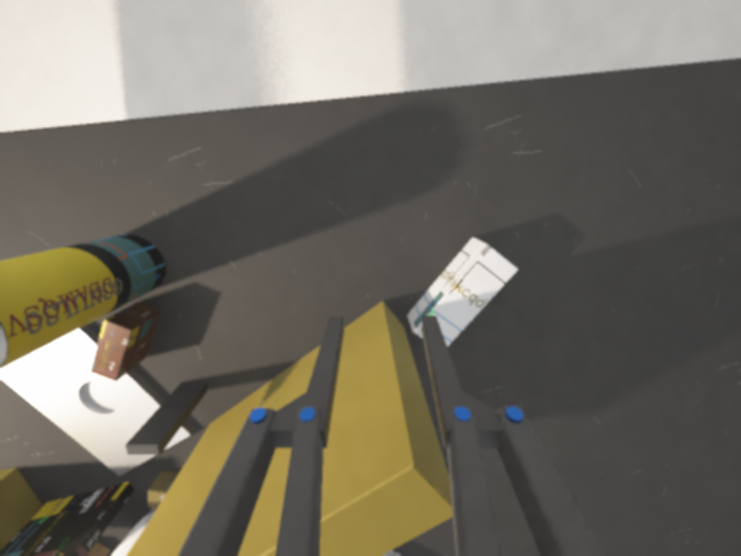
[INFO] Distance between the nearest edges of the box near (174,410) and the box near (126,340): 41 mm
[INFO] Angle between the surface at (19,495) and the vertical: 0 deg
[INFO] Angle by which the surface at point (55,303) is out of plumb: 0 deg
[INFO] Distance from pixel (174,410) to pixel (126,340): 74 mm
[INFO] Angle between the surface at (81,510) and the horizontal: 90 deg
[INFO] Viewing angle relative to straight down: 18 deg
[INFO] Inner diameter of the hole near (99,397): 41 mm
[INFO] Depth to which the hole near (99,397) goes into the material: 6 mm
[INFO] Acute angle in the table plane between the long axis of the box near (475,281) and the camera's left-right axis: 53 deg
